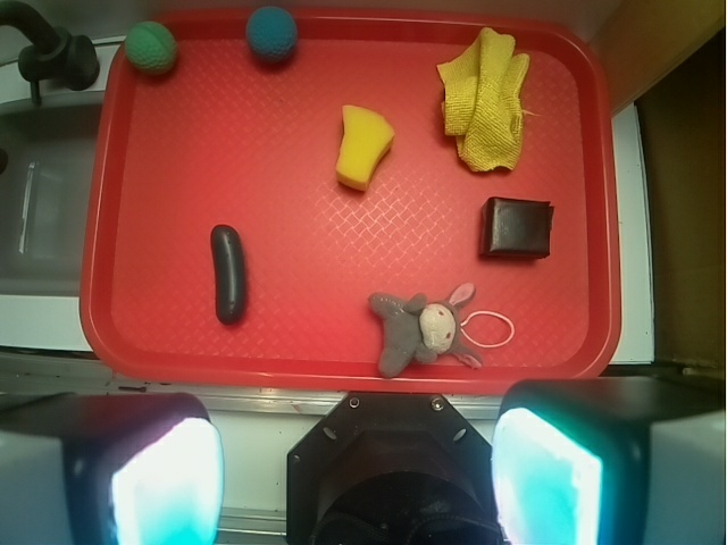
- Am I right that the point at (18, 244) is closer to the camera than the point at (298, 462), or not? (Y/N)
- N
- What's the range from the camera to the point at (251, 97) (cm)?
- 31.8 cm
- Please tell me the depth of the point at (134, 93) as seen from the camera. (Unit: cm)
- 31.8 cm
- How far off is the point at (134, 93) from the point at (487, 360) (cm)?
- 37.9 cm
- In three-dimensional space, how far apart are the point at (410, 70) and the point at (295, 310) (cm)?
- 22.9 cm
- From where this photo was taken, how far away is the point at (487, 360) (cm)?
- 29.7 cm
